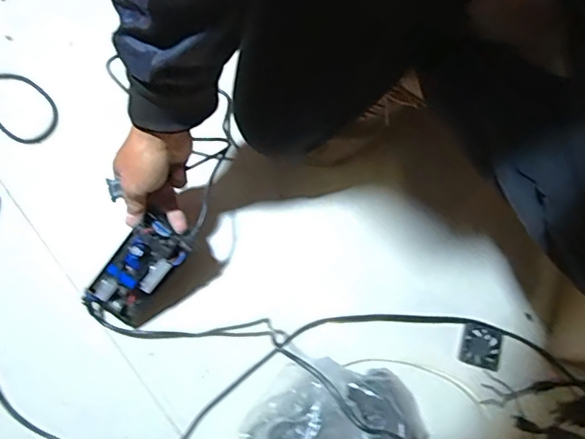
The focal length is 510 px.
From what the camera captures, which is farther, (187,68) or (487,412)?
(487,412)

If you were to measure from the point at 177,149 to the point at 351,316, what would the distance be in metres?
0.321

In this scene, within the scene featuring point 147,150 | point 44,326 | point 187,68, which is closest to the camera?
point 187,68

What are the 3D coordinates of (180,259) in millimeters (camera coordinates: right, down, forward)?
(-129, 46, 588)

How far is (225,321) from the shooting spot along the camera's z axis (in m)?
0.673

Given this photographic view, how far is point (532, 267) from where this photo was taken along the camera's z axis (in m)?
0.708

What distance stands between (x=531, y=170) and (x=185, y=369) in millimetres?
473

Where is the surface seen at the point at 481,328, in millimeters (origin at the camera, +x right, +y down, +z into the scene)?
(250, 144, 688)

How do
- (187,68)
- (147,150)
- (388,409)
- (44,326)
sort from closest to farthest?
1. (187,68)
2. (147,150)
3. (388,409)
4. (44,326)

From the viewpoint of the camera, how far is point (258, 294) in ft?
2.251

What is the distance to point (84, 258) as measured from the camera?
2.271 feet

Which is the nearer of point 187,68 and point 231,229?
point 187,68

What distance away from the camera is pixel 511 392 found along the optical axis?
2.198ft

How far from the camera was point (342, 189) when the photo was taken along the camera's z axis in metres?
0.705

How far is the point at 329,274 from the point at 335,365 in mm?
160

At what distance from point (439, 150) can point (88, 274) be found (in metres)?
0.535

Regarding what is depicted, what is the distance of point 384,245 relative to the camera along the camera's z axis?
27.50 inches

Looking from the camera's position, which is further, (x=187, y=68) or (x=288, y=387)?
(x=288, y=387)

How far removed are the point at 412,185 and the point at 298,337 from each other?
0.855 feet

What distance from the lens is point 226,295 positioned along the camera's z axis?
681 mm

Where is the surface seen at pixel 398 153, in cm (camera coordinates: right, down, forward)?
(16.3, -10.2, 78.4)

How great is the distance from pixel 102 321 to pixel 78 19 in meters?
0.448

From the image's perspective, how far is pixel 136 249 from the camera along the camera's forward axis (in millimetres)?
574
